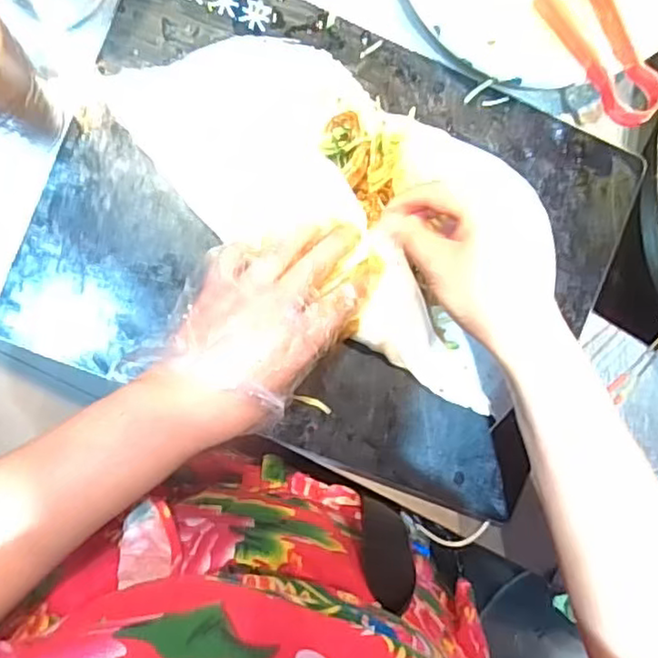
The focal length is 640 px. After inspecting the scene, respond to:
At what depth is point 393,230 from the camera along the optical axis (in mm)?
419

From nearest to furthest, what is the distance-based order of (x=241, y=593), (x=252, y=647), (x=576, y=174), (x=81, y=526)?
(x=252, y=647) < (x=241, y=593) < (x=81, y=526) < (x=576, y=174)

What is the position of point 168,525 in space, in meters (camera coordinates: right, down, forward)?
(-0.096, 0.117, 0.384)

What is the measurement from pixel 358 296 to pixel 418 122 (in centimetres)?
15.1

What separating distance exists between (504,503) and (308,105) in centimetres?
32.5

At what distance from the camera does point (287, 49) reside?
452 millimetres

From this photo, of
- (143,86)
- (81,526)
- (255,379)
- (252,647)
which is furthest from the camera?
(143,86)

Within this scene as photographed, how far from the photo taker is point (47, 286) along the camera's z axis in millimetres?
439

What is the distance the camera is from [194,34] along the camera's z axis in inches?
17.68

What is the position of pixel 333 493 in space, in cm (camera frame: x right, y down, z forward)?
(0.4, 13.3, 52.4)

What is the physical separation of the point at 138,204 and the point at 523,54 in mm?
292

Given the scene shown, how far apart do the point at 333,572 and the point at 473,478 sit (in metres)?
0.148

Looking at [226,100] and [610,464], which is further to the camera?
[226,100]

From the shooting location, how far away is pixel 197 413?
0.351 metres

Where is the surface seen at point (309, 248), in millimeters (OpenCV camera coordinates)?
(-12, -49, 395)

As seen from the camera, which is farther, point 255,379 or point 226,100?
point 226,100

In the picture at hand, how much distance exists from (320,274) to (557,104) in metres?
0.265

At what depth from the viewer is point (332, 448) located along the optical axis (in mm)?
466

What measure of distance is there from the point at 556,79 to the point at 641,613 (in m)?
0.343

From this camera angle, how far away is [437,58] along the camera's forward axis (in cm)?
47.2

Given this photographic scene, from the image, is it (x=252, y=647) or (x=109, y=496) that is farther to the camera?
(x=109, y=496)

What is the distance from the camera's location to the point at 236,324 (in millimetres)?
358

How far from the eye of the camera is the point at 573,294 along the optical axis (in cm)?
49.0
